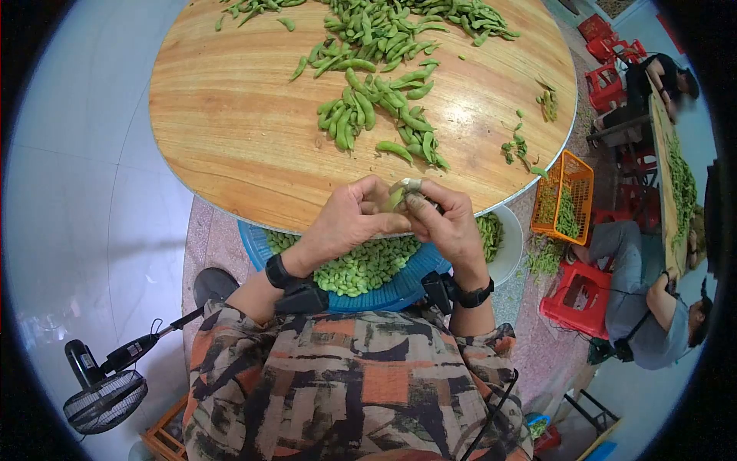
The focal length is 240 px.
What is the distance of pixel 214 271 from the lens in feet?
3.798

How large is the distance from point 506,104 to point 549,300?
1.346 m

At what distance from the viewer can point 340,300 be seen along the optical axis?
1.342ft

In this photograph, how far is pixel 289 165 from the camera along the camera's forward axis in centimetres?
33.5

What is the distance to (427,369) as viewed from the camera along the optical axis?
23.4 cm

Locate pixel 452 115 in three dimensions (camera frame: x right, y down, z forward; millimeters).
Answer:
(139, -167, 329)

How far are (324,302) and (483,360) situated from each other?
9.48 inches

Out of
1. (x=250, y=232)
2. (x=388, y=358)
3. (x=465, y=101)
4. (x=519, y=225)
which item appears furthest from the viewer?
(x=519, y=225)

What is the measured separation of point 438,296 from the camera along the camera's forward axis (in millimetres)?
319

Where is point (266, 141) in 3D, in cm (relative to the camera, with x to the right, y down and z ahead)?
(-15.5, -12.4, 33.5)

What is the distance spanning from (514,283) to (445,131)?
45.15 inches

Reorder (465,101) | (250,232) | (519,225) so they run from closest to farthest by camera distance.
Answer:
(465,101)
(250,232)
(519,225)

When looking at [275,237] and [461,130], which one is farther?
[275,237]

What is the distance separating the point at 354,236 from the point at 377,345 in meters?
0.147

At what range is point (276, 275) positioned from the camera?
0.273 m

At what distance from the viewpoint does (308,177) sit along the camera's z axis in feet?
1.097

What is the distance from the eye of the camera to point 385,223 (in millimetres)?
255

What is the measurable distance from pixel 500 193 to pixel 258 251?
0.424 metres

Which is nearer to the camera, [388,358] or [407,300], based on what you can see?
[388,358]

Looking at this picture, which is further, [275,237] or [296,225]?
[275,237]

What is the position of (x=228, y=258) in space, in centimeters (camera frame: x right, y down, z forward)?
(-73.8, 20.3, 111.0)

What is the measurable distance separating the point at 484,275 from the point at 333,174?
253 mm

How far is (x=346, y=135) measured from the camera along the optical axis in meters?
0.323
